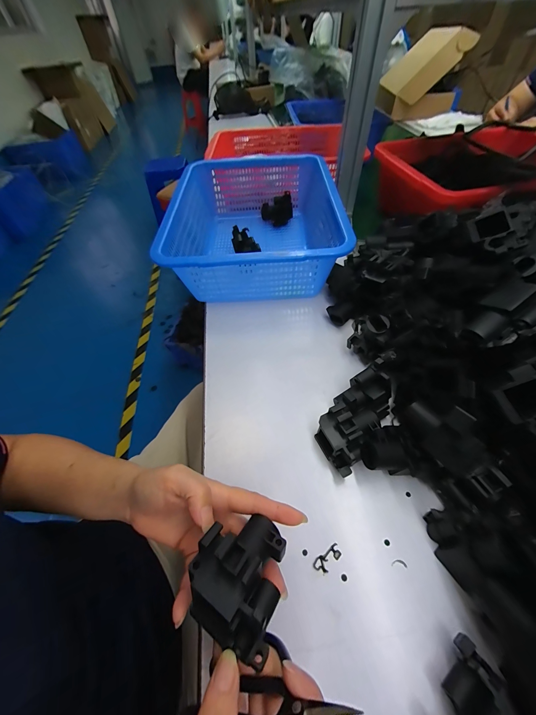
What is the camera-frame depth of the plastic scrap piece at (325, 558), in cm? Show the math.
Edge pixels: (337, 543), (314, 569)
Physical size across the view ≈ 3.4 cm
Size in the image = √((337 − 314)² + (569 − 543)²) = 35 px
Focal length ≈ 260 px
Depth = focal length × physical size / size in the image = 260 × 3.4 / 35 = 25.3 cm
